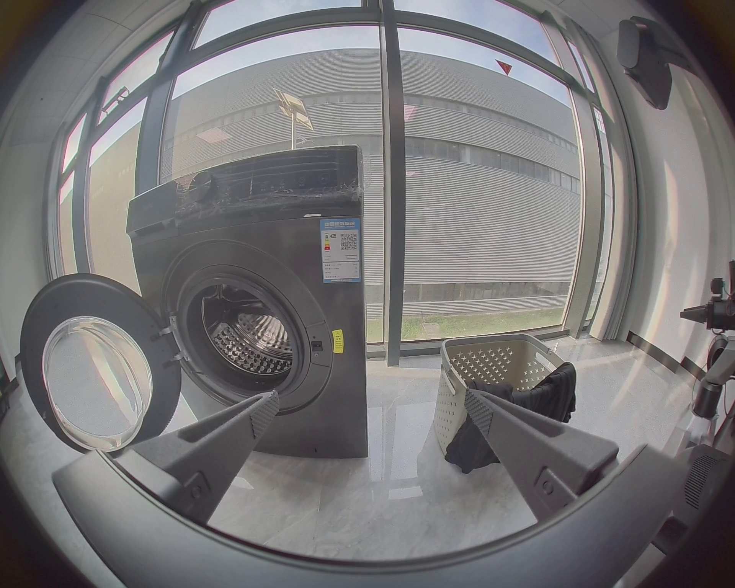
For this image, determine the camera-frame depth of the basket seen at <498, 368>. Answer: 65.0 centimeters
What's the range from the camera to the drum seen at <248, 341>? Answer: 53.6 centimeters
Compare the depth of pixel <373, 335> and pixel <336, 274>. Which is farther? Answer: Pixel <373, 335>
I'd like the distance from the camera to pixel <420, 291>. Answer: 107.5 centimeters
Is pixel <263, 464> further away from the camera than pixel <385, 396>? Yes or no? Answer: No
